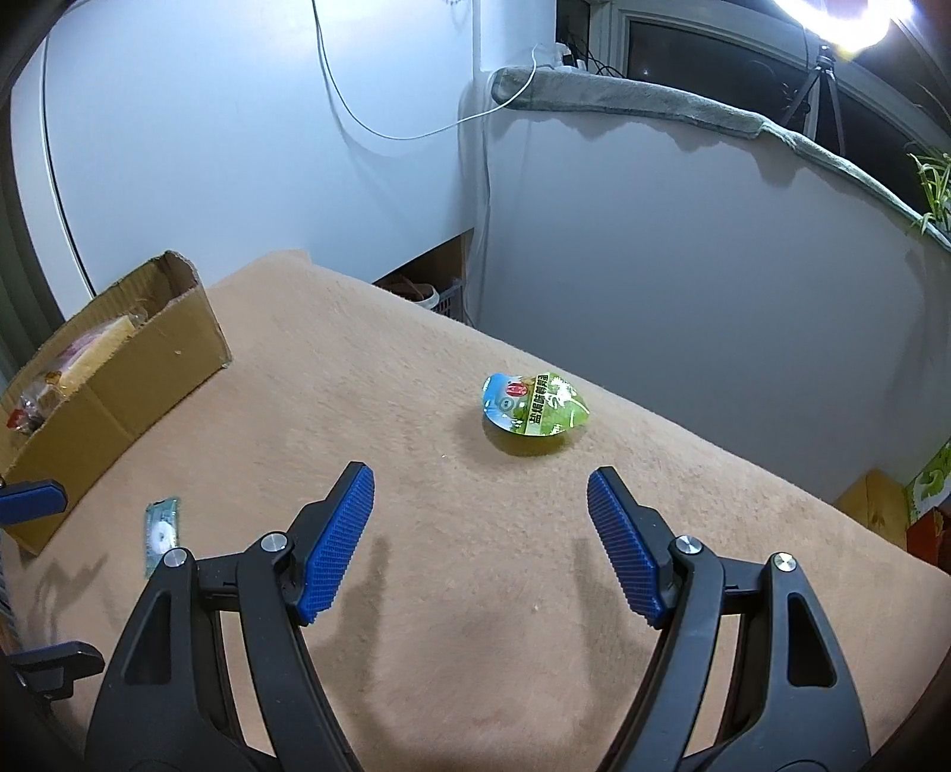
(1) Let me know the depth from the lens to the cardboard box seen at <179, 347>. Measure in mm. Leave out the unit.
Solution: 181
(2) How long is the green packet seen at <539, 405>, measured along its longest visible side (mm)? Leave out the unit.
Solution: 51
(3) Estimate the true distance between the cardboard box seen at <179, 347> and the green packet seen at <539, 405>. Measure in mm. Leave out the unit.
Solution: 226
